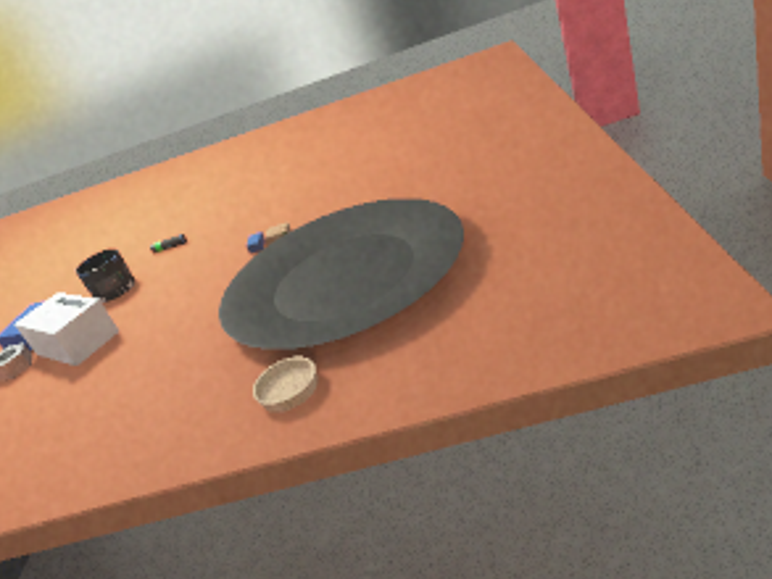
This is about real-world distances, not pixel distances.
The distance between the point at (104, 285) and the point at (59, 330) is 133 mm.
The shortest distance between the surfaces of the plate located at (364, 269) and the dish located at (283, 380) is 7 mm.
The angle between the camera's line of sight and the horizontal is 31 deg.
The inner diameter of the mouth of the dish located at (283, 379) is 51 mm.
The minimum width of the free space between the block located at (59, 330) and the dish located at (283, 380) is 271 mm.
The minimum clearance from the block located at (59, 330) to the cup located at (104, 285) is 38 mm.
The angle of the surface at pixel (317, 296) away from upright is 90 deg.
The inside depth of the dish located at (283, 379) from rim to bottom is 9 mm.
